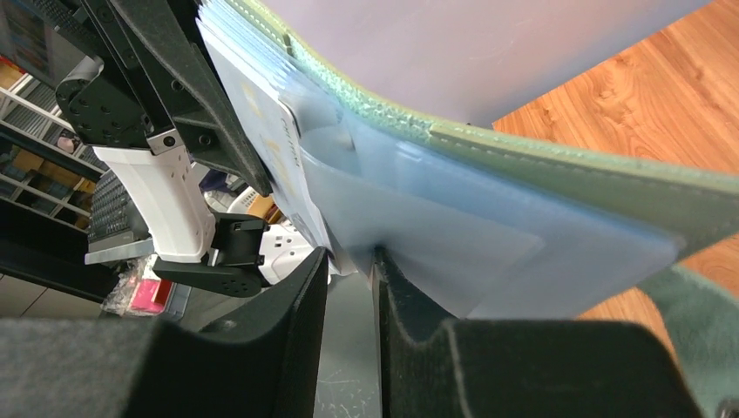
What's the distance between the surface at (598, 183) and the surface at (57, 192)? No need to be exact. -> about 187 inches
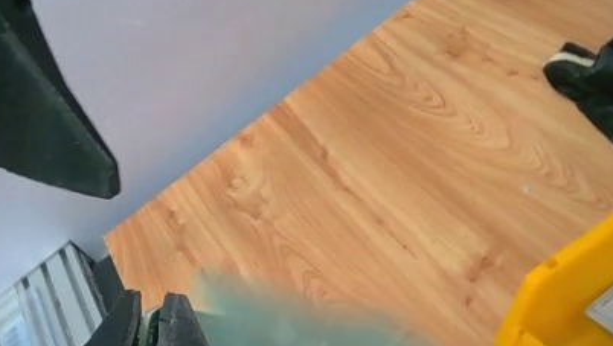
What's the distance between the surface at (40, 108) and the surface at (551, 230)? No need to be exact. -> about 17 inches
